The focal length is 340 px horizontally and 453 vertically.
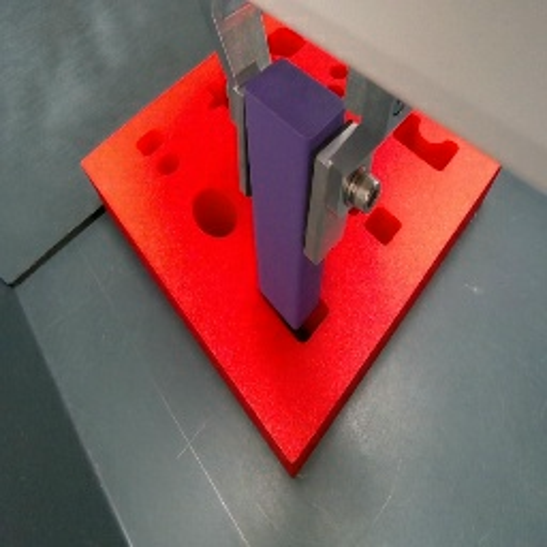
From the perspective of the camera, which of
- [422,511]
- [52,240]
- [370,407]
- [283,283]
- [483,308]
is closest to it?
[283,283]

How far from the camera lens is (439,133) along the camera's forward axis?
24.6cm

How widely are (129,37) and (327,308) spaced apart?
255mm

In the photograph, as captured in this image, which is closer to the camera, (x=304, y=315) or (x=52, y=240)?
(x=304, y=315)

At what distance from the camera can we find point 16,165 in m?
0.267

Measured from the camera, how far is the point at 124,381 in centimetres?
23.8

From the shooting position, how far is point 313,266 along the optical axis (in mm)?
157

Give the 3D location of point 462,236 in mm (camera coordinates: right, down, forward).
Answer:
(157, -24, 267)

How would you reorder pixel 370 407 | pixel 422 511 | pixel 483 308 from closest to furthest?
pixel 422 511 < pixel 370 407 < pixel 483 308

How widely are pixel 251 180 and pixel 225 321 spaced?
7.7 cm

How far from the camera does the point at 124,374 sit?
0.240 metres

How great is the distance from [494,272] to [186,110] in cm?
26.0

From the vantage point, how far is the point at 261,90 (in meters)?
0.115

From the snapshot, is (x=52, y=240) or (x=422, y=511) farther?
(x=52, y=240)

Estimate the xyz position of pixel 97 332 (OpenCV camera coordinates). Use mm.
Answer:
(-130, 32, 255)

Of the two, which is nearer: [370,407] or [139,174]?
[370,407]

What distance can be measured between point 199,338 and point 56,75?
8.42 inches

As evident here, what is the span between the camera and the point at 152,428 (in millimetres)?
224

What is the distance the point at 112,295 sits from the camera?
0.266 metres

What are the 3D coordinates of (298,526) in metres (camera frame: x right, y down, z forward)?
(0.018, 0.112, 0.197)

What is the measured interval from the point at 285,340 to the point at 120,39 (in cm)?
25.2

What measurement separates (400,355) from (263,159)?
0.527 ft

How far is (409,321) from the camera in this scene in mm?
242
